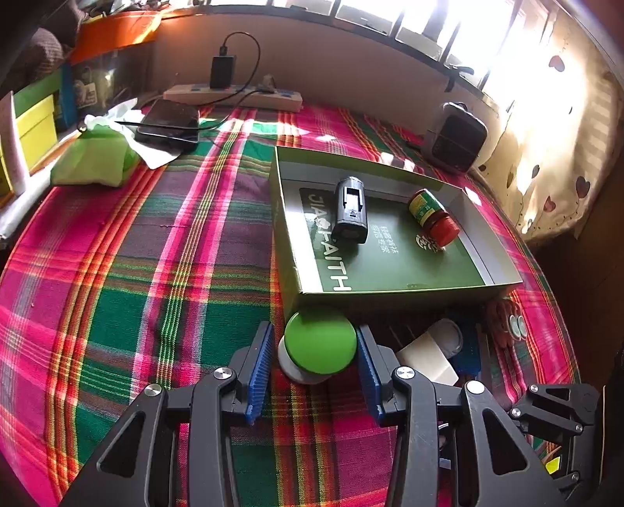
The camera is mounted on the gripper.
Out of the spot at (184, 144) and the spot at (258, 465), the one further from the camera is the spot at (184, 144).
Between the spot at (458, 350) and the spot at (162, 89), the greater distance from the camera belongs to the spot at (162, 89).
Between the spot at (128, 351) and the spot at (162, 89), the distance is 598 millimetres.
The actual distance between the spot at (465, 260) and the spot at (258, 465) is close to 259 millimetres.
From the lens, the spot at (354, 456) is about 96 millimetres away.
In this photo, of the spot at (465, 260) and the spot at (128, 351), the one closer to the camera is the spot at (128, 351).
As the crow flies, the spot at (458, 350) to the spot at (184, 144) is 308 millimetres.
